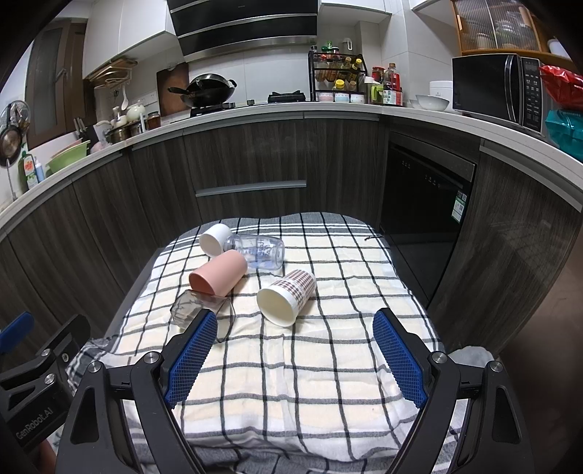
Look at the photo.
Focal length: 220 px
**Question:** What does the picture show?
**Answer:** A gripper's view of a kitchen, with a few cups lying on a grid-patterned cloth in front of dark cabinets.

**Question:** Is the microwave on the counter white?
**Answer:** No, it's black.

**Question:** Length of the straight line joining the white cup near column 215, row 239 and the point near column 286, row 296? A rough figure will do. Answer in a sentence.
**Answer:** Taking depth into account, the white cup near column 215, row 239 and the point near column 286, row 296 are 25 centimetres apart.

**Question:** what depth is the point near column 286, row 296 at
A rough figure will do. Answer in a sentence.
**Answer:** Looking through the camera, the point near column 286, row 296 is about 32 centimetres away.

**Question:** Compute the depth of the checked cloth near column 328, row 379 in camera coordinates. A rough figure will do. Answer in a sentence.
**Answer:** Looking through the camera, the checked cloth near column 328, row 379 is about 27 centimetres away.

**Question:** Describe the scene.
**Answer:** Several cups lie on their sides on a white cloth with dark grid lines, with gripper fingers in the foreground. Behind them is a curved kitchen counter with dark wood-grain fronts, holding a wok, a rack of bottles and a microwave. Cabinets and a range hood are above.

